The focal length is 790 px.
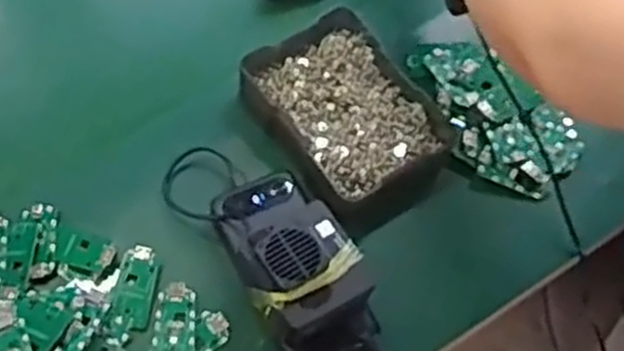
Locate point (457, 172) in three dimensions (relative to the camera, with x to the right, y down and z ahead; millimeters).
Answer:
(122, -2, 696)

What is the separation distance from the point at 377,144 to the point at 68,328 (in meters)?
0.286

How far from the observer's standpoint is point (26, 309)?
0.570 metres

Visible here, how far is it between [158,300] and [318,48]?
10.34 inches

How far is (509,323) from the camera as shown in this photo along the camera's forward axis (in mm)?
843

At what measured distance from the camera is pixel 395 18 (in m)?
0.801

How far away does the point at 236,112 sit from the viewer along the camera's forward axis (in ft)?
2.366

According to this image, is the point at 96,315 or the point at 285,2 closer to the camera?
the point at 96,315

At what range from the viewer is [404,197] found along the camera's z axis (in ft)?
2.145

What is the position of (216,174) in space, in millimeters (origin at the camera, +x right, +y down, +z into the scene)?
(-79, -1, 644)

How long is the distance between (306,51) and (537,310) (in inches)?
13.86

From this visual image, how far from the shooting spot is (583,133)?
711mm

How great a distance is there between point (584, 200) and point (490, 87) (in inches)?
4.84

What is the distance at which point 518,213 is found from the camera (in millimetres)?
676

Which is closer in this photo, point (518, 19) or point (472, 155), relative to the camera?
point (518, 19)

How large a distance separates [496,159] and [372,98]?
0.374 ft

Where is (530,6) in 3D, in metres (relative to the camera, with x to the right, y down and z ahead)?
(0.142, -0.110, 0.549)

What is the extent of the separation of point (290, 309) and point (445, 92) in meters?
0.268

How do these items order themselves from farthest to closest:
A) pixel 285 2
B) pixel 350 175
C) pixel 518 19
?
pixel 285 2, pixel 350 175, pixel 518 19

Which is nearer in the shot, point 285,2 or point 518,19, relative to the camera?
point 518,19

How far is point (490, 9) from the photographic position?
58.8 centimetres

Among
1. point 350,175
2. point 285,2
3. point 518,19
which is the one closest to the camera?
point 518,19

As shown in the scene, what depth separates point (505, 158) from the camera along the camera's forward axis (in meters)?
0.682
